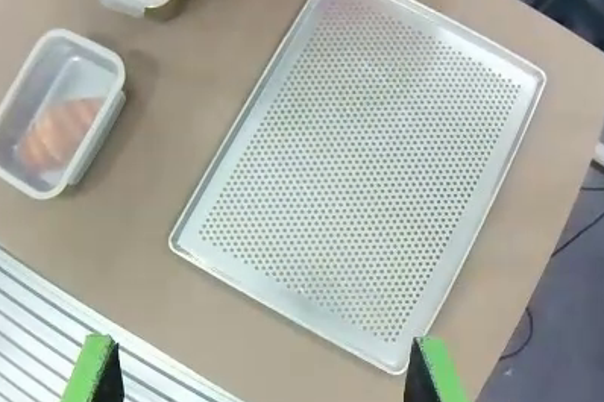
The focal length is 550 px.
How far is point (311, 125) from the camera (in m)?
0.64
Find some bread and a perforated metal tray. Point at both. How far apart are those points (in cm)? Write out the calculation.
Bread: at (50, 140), depth ~ 61.9 cm
Perforated metal tray: at (342, 201), depth ~ 62.2 cm
Difference in the image plane ~ 35.0 cm
Depth difference = 62.2 - 61.9 = 0.3 cm
Total distance = sqrt(difference in the image plane**2 + depth difference**2) = sqrt(35.0**2 + 0.3**2) = 35.0 cm
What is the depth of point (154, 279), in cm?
62.9
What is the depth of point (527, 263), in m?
0.59
